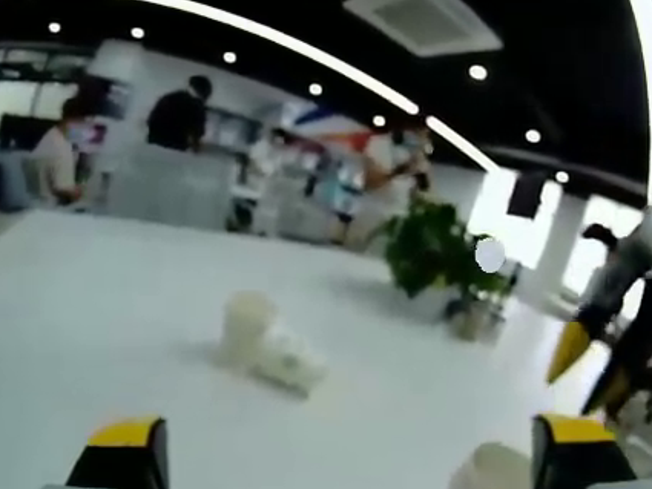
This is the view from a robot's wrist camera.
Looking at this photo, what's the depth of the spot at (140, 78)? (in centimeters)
381.5 cm
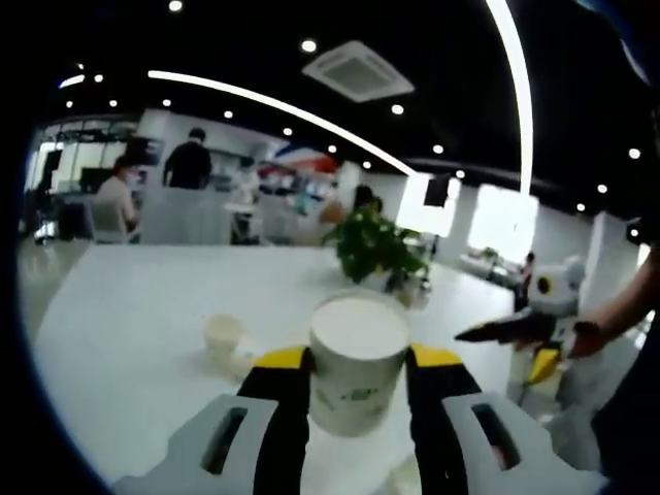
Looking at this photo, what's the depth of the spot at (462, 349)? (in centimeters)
53.2 cm
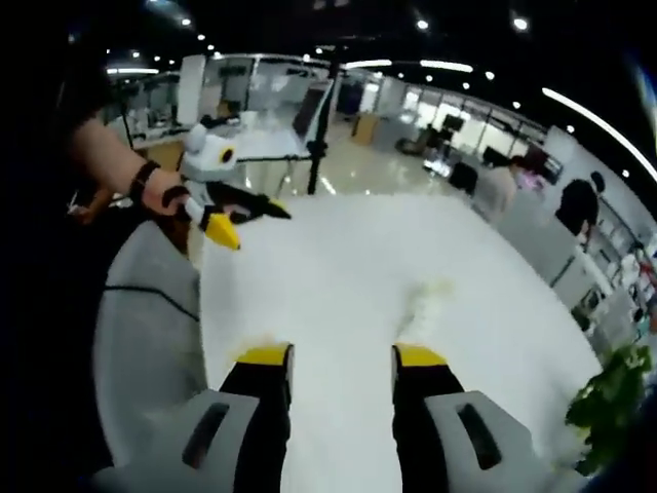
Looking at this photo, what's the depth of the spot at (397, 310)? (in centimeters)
42.7 cm
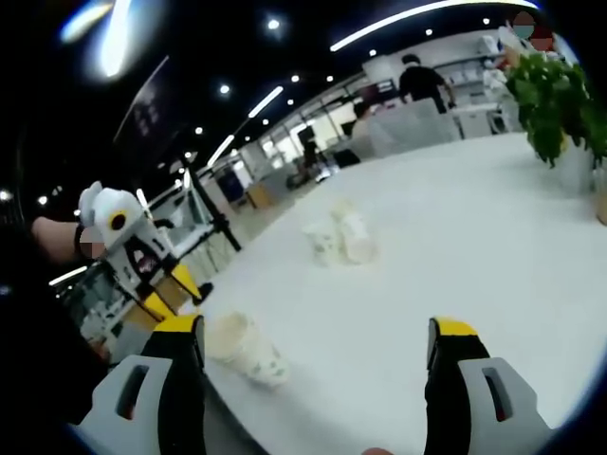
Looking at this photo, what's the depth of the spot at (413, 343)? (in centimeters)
18.4 cm
